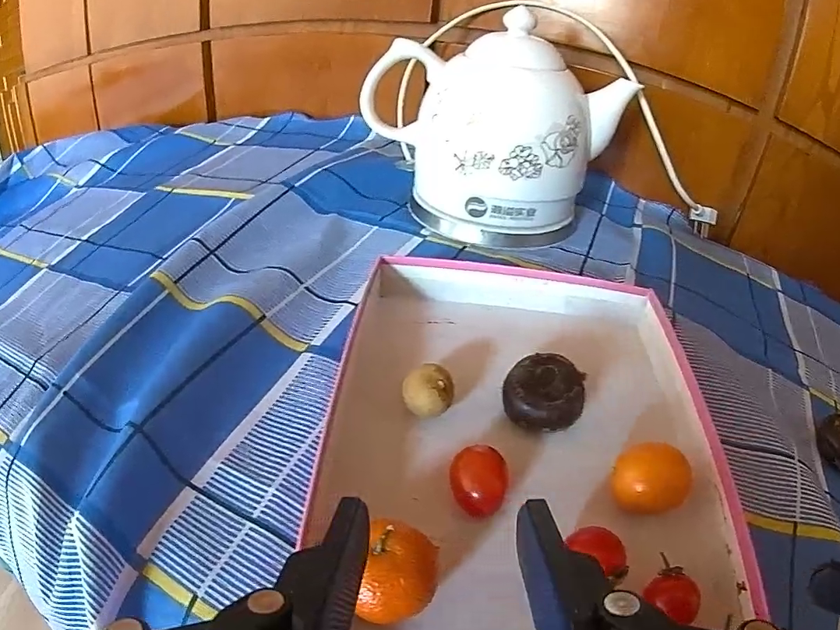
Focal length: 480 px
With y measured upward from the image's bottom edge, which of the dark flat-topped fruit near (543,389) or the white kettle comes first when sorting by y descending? the white kettle
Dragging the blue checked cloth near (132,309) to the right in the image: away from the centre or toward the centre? toward the centre
